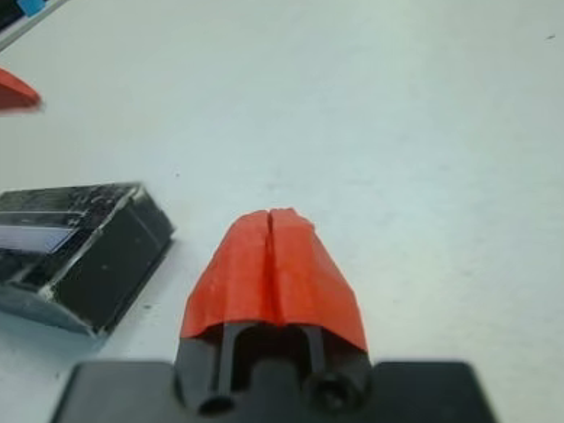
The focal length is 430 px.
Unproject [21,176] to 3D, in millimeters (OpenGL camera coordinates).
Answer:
(-188, 25, -310)

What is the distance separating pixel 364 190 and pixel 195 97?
6.48 inches

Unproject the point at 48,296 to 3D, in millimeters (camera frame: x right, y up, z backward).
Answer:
(-76, -27, -136)

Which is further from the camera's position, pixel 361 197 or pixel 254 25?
pixel 254 25

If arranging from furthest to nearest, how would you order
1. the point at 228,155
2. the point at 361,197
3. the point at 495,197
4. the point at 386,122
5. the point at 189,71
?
1. the point at 189,71
2. the point at 228,155
3. the point at 386,122
4. the point at 361,197
5. the point at 495,197

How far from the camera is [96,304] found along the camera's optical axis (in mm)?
147

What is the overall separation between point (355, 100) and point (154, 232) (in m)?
0.108

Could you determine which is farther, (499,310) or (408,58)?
(408,58)

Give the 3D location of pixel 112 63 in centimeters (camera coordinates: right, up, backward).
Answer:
(-16.0, 13.9, -42.0)

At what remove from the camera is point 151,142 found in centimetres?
25.9

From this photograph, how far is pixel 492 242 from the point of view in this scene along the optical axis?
0.121 metres

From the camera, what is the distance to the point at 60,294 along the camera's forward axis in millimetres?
137

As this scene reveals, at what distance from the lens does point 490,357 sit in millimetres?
97

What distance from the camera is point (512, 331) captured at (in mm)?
100

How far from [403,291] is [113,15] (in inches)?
22.86

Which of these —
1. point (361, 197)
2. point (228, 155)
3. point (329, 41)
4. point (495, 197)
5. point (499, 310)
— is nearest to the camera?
point (499, 310)

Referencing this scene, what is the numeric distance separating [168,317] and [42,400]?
5.1 centimetres

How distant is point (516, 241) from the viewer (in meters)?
0.118

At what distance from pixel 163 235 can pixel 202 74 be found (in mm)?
168

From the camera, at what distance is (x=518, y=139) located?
147mm

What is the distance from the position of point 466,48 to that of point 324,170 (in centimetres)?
8.7

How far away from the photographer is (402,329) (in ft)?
0.362

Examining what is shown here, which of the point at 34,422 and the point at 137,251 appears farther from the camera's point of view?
the point at 137,251
